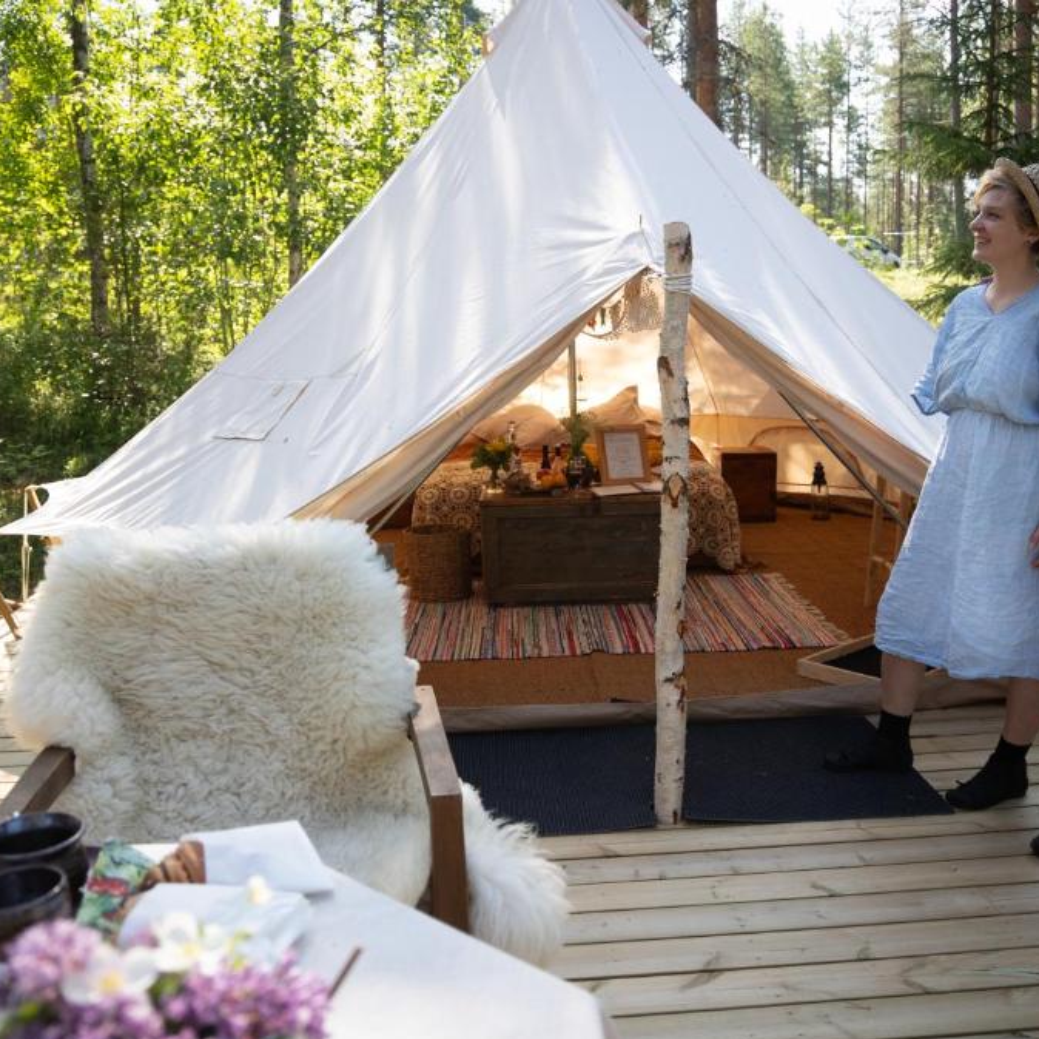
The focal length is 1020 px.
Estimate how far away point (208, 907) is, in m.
0.978
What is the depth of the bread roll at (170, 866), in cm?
105.8
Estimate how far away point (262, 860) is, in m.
1.109
